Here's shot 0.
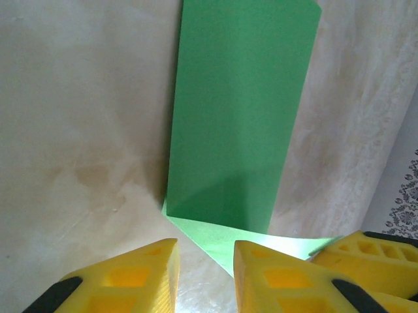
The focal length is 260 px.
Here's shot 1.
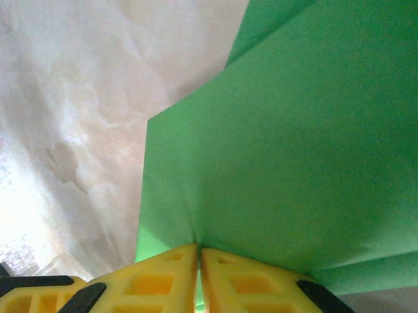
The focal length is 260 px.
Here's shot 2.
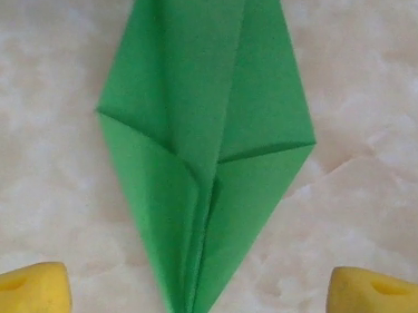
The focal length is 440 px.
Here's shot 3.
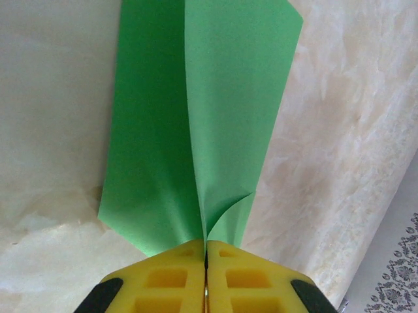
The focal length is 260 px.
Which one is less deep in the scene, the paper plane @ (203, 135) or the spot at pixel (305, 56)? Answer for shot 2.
That's the paper plane @ (203, 135).
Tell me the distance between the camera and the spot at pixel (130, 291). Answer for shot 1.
Maybe 6.4 centimetres.
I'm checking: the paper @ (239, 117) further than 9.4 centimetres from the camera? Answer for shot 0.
yes
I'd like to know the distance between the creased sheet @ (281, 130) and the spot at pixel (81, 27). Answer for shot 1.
Somewhere around 8.5 centimetres.
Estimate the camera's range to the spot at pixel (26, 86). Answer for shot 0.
Maybe 6.0 centimetres.
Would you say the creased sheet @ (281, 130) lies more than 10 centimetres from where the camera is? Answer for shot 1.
no
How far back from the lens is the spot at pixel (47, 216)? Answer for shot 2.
The spot at pixel (47, 216) sits about 23.6 centimetres away.
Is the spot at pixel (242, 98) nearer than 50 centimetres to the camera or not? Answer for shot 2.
yes
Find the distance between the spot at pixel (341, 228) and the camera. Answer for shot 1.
Approximately 6.3 centimetres.
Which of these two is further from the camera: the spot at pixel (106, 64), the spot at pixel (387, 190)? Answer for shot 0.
Looks like the spot at pixel (387, 190).
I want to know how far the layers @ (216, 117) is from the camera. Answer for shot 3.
11.2 centimetres or so.
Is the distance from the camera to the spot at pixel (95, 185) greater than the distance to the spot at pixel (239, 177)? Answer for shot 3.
no
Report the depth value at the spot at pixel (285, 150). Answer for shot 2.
Close to 24.3 centimetres.
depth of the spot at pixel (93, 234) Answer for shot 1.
Depth: 14.9 centimetres.
